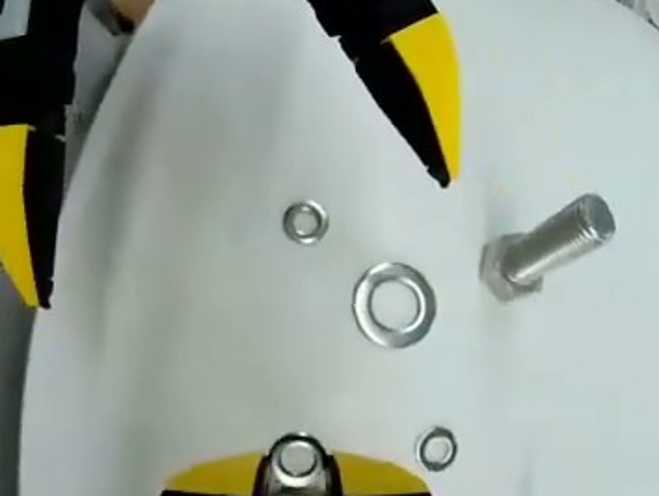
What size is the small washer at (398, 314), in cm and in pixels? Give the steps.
Real size ≈ 3.6 cm
Opposite edges: (374, 266), (413, 343)
Apparent size = √((413 - 374)² + (343 - 266)²) = 86 px
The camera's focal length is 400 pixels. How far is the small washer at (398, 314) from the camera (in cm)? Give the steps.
Distance = focal length · real size / apparent size = 400 · 3.6 / 86 = 16.7 cm
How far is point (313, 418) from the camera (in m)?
0.149
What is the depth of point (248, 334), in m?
0.158
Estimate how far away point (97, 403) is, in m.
0.149
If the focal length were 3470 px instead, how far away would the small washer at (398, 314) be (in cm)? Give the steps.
Distance = focal length · real size / apparent size = 3470 · 3.6 / 86 = 145.3 cm
